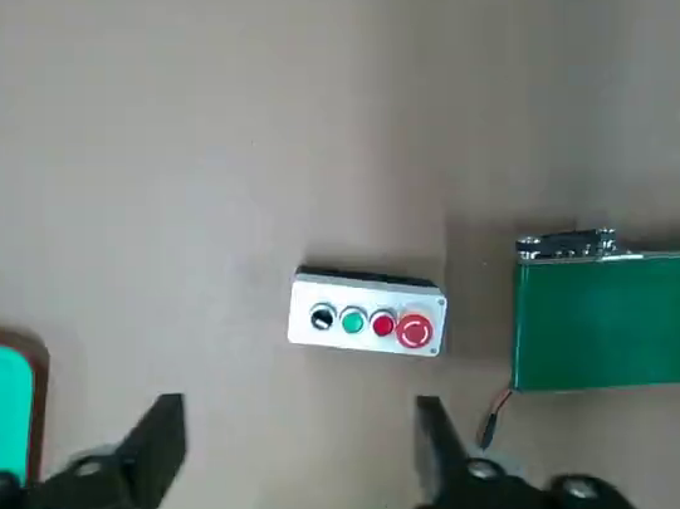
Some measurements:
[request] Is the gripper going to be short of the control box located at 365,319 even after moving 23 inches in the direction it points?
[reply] no
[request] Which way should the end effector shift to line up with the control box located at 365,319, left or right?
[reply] right
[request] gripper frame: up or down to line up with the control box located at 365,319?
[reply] down
